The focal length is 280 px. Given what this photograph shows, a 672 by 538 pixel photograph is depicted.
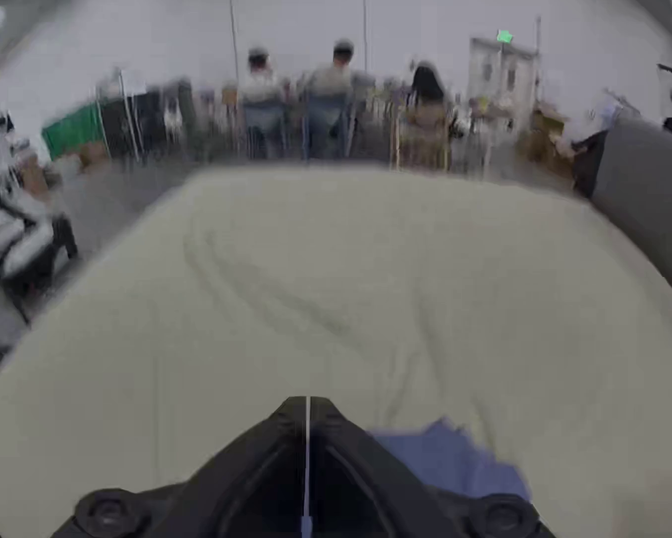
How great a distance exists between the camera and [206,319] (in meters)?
0.471

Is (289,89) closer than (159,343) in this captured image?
No

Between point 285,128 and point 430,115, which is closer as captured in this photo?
point 430,115

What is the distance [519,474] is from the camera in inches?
9.76

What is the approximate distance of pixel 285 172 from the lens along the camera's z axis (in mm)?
1171

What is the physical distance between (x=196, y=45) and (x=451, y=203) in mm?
6477

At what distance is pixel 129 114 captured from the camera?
131.65 inches

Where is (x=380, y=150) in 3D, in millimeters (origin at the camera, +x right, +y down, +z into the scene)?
(659, -1701, 3826)

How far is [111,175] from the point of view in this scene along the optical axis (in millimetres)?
3821

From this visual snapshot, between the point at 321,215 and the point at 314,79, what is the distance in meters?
2.367

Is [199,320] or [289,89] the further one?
[289,89]

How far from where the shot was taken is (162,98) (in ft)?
8.984

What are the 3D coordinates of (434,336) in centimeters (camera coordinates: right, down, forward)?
(16.6, 11.0, 44.6)

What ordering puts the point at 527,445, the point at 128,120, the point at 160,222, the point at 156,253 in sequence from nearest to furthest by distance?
the point at 527,445 < the point at 156,253 < the point at 160,222 < the point at 128,120

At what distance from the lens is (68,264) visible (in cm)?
149.6

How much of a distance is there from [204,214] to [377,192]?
58.9 cm

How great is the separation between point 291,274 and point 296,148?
10.273ft

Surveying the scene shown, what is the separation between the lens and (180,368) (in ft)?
1.253

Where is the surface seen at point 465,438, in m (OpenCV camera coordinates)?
(0.173, 0.216, 0.303)

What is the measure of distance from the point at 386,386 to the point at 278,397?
0.495ft

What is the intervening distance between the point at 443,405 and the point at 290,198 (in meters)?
0.771

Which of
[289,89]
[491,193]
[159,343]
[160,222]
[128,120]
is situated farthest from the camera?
[128,120]

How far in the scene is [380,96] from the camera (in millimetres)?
2971
